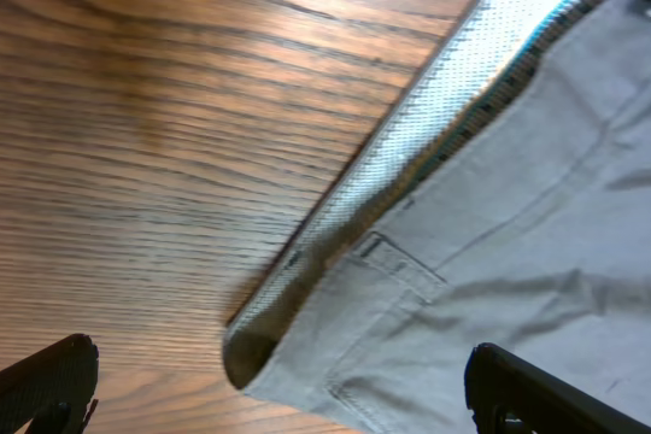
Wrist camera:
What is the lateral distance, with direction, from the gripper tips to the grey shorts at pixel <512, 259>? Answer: Maybe 0.088 m to the right.
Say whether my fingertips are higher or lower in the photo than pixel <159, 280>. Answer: The fingertips are lower in the photo.
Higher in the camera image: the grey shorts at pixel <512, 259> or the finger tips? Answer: The grey shorts at pixel <512, 259> is higher in the camera image.
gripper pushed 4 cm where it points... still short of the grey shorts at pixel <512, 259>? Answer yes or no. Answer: Yes.
